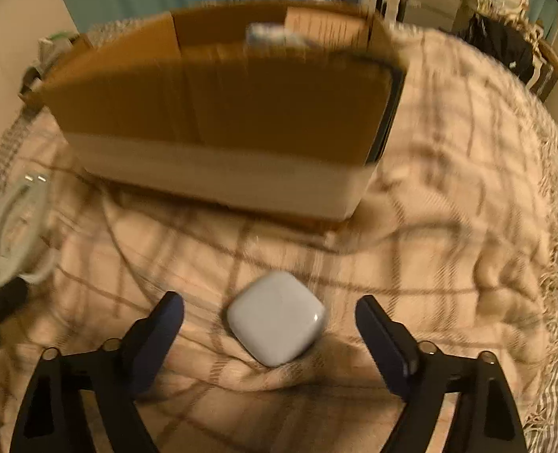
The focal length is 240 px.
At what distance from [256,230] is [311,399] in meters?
0.110

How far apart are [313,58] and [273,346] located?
0.437 ft

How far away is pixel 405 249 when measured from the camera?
14.9cm

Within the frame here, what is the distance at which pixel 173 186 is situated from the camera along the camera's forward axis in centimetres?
14.2

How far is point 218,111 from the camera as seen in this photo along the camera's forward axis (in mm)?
89

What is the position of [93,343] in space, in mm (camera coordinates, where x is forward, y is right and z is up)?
(127, -137, -88)

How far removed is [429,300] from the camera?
0.141m

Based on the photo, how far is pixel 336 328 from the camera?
0.135 m

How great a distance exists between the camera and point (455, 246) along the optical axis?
0.145 meters

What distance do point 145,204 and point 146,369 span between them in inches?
5.44

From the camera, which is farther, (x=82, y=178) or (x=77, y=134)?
(x=82, y=178)

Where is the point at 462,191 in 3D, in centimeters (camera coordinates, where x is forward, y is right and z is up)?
(16.3, 15.7, 3.0)

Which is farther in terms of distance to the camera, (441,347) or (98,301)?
(98,301)

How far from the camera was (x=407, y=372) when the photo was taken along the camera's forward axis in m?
0.062

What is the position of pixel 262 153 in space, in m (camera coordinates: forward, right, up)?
(0.105, -0.007, 0.032)

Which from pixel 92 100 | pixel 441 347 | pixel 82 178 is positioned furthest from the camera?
pixel 82 178

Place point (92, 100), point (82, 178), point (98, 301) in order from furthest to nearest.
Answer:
point (82, 178), point (98, 301), point (92, 100)

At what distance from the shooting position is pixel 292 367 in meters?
0.114

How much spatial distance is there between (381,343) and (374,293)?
64mm

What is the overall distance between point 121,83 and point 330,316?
0.556 feet

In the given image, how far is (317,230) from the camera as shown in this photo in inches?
6.30

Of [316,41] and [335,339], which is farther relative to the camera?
[316,41]

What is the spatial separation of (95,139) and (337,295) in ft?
0.610
